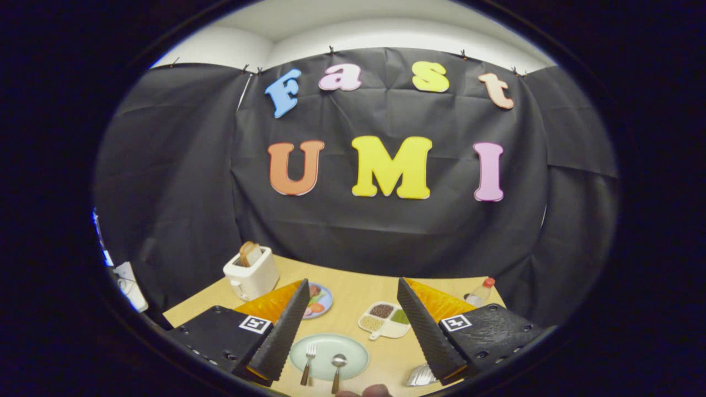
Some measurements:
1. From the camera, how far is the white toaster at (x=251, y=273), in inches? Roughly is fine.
It's 15 inches away.
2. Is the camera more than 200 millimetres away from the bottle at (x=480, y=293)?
Yes.
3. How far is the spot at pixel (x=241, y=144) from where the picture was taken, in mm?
About 823 millimetres from the camera.
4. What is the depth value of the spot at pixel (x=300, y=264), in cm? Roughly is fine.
That's 74 centimetres.
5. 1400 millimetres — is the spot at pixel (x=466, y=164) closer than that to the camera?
Yes.
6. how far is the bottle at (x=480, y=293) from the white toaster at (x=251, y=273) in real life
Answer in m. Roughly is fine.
~0.62 metres
